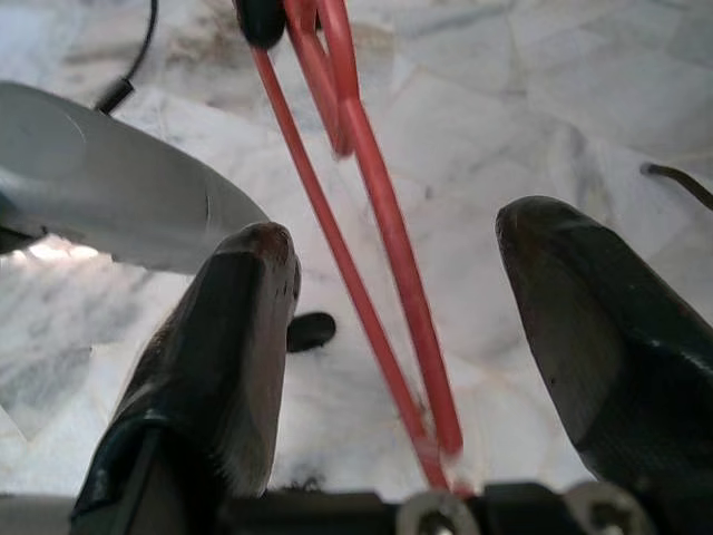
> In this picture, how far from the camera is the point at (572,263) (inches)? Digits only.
2.7
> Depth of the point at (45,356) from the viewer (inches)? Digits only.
29.3
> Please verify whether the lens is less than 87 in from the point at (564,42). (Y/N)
Y
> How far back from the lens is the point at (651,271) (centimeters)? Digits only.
6.6
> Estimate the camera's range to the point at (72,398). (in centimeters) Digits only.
71.8
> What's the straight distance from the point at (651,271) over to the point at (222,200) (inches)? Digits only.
11.8
